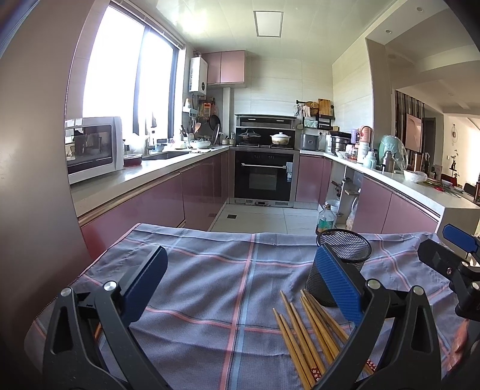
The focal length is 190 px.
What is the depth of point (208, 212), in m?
1.72
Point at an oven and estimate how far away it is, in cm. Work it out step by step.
Location: (265, 175)
Edge pixels: (234, 175), (296, 179)
Apparent size = √((296 - 234)² + (179 - 175)²) = 62 px
True size ≈ 82.0 cm
Depth = focal length × true size / apparent size = 190 × 82.0 / 62 = 251.3 cm
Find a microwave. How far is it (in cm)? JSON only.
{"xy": [94, 149], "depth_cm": 55.2}
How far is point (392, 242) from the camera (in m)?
0.36
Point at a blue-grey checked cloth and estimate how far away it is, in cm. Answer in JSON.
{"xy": [207, 329], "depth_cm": 19.1}
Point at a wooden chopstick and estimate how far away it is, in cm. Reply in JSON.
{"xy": [285, 333], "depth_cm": 18.7}
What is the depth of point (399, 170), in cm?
120.9
